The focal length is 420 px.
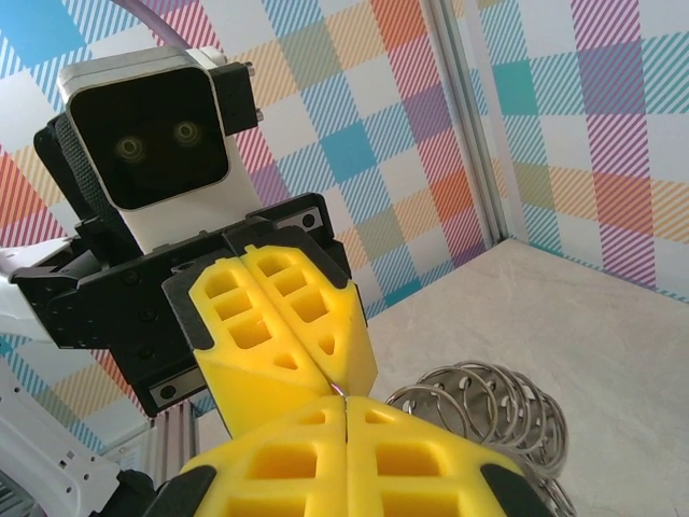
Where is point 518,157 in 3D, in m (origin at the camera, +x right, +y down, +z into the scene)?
(0.327, -0.186, 0.769)

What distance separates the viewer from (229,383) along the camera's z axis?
108 millimetres

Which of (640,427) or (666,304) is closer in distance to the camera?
(640,427)

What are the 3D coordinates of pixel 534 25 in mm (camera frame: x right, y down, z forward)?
(279, -335, 599)

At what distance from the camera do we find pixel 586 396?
0.506 metres

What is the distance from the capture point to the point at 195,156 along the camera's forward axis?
5.88 inches

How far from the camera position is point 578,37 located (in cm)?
54.9

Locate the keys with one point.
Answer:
(341,389)

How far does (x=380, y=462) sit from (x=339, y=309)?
5.5 centimetres

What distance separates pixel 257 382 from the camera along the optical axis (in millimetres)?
104

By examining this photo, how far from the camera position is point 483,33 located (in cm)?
69.6

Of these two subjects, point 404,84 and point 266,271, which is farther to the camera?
point 404,84

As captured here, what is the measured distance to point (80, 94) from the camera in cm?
12.0

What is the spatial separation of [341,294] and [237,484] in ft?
0.232

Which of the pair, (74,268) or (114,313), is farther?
(74,268)

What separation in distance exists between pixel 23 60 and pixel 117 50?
0.122 m

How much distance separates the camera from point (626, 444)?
0.443 m

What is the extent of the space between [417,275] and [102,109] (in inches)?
32.37
